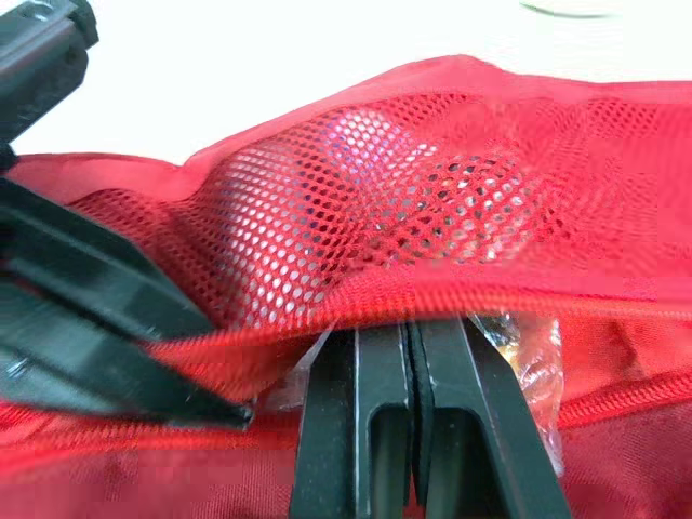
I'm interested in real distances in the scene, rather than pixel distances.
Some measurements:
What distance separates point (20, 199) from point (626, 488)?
0.153 meters
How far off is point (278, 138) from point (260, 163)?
0.011 meters
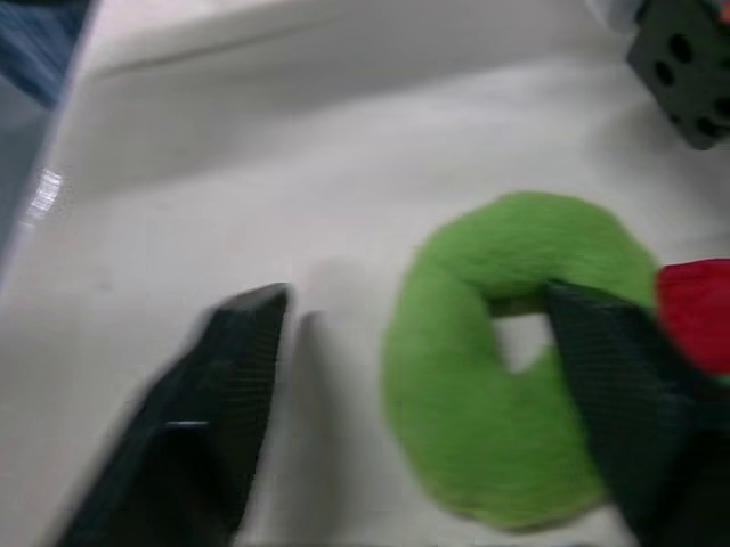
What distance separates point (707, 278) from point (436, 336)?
0.060 meters
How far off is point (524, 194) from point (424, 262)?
0.030 meters
